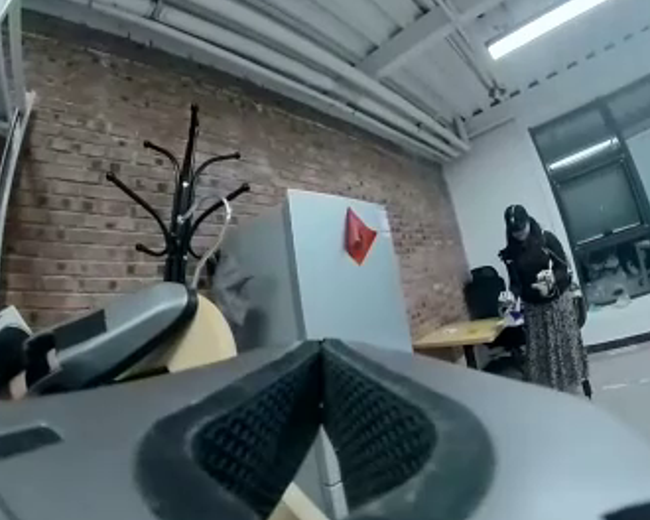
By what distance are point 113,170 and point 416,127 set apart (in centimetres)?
245.2

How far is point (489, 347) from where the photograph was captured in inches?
129.04

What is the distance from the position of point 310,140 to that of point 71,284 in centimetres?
160.4

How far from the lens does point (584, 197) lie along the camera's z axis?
2680mm

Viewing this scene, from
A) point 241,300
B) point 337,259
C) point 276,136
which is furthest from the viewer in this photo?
point 276,136

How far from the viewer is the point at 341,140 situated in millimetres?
2176

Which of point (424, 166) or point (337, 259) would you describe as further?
point (424, 166)

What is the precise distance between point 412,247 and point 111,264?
2.21 m

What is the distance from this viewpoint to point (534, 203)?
2826 millimetres

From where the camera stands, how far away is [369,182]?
90.99 inches

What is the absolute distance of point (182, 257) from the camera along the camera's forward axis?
0.72 metres

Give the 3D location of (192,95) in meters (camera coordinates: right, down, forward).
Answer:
(-0.713, -0.847, 1.334)

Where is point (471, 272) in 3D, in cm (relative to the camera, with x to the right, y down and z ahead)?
(167.1, 18.8, 327.3)

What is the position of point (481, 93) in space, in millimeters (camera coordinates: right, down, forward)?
(1703, -1704, 2644)

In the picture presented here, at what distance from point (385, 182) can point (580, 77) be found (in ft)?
8.38

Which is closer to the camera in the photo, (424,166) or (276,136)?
(276,136)

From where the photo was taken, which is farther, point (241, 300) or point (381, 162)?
point (381, 162)

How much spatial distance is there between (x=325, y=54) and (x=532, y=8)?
1.73 metres

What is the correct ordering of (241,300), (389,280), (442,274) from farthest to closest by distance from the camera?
(442,274) → (389,280) → (241,300)

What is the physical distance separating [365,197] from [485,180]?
6.114 ft

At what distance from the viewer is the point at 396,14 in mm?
1592

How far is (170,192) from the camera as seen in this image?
3.958 ft

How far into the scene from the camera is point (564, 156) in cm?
271.4
